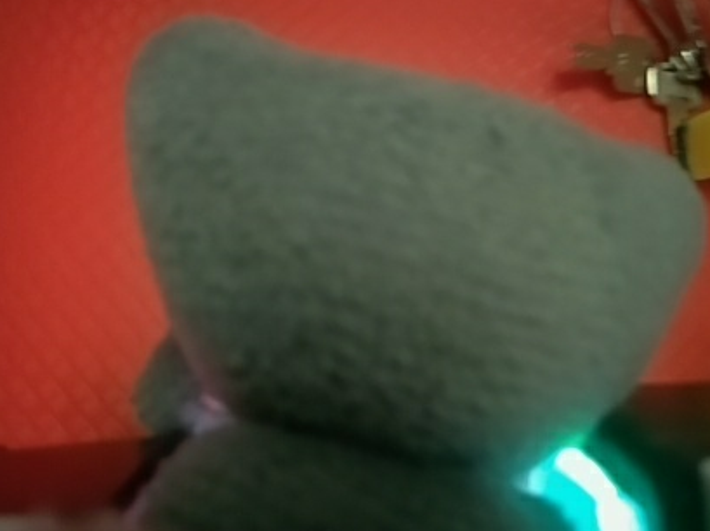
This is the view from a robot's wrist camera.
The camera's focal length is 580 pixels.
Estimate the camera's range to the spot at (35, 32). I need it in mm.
About 215 millimetres.
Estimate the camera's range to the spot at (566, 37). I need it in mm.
About 221 millimetres.
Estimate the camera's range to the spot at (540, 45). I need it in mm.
About 220 millimetres.
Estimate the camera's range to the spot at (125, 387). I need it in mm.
About 205 millimetres.
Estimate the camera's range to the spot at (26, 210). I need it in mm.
About 209 millimetres.
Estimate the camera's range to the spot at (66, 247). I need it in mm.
About 208 millimetres.
